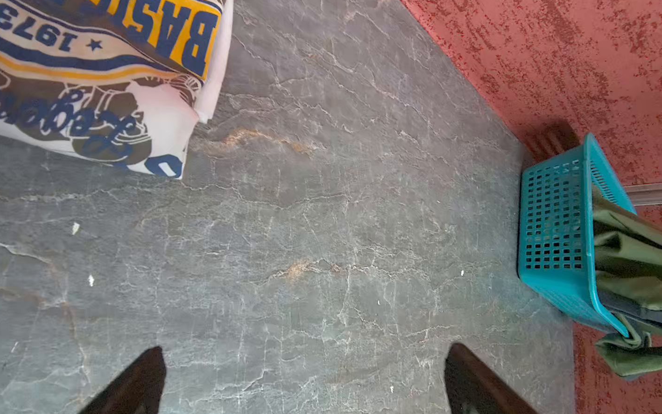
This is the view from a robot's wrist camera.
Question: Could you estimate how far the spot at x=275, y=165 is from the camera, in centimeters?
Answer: 26.1 centimeters

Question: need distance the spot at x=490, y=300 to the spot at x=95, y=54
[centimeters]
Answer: 53.5 centimeters

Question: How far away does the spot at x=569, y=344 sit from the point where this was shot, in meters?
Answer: 0.700 meters

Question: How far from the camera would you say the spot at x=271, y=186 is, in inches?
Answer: 10.1 inches

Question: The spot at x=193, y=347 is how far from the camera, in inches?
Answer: 8.2 inches

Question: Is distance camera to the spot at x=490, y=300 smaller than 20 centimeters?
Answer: Nope

